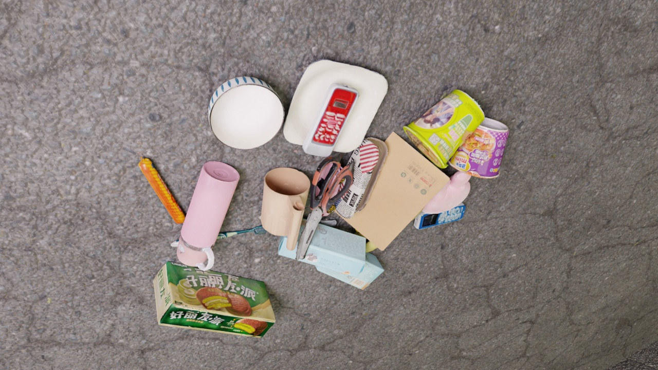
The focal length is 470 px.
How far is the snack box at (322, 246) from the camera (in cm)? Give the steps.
Endpoints: (280, 237), (365, 262)
Physical size ≈ 18.0 cm
Apparent size = √((365 − 280)² + (262 − 237)²) = 89 px
Depth = focal length × physical size / apparent size = 470 × 18.0 / 89 = 95.1 cm
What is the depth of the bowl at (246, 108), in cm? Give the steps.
Endpoints: (208, 112), (284, 113)
Physical size ≈ 12.1 cm
Apparent size = √((284 − 208)² + (113 − 112)²) = 76 px
Depth = focal length × physical size / apparent size = 470 × 12.1 / 76 = 74.8 cm
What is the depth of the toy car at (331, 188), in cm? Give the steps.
Endpoints: (333, 160), (324, 216)
Physical size ≈ 11.0 cm
Apparent size = √((333 − 324)² + (216 − 160)²) = 57 px
Depth = focal length × physical size / apparent size = 470 × 11.0 / 57 = 90.7 cm
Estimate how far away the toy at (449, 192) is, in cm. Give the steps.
Endpoints: (466, 173), (430, 213)
Physical size ≈ 11.7 cm
Apparent size = √((466 − 430)² + (213 − 173)²) = 54 px
Depth = focal length × physical size / apparent size = 470 × 11.7 / 54 = 101.8 cm
